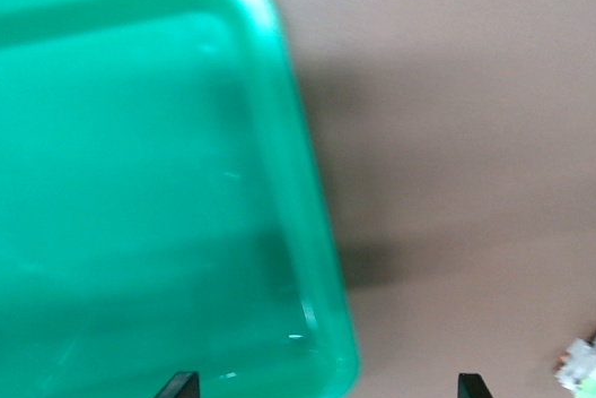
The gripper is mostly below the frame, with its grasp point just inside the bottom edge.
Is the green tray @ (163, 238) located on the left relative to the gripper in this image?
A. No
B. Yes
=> B.
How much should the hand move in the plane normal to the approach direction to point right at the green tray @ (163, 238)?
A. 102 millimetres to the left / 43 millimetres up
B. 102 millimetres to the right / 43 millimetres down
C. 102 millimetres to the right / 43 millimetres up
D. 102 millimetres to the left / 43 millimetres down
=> A.
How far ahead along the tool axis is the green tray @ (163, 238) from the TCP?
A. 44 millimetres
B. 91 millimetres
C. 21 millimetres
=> B.
